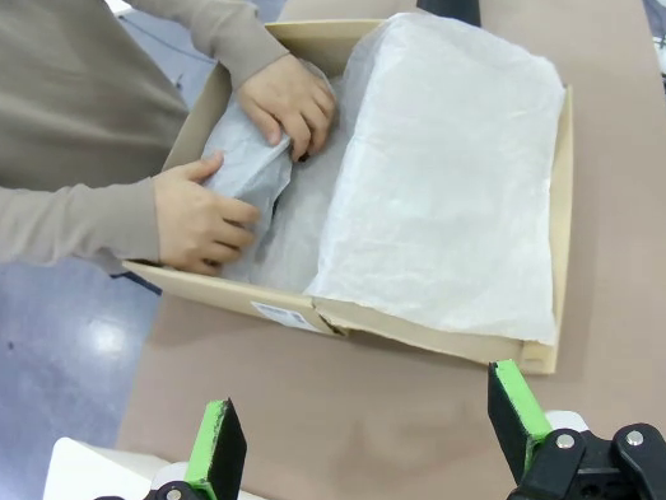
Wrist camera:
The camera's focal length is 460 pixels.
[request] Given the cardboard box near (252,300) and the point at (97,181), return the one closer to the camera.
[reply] The cardboard box near (252,300) is nearer.
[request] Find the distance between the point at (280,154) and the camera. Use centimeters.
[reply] About 48.3 centimeters.
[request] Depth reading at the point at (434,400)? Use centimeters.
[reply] 42.6 centimeters.
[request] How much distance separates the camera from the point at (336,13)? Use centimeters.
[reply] Estimated at 67.5 centimeters.
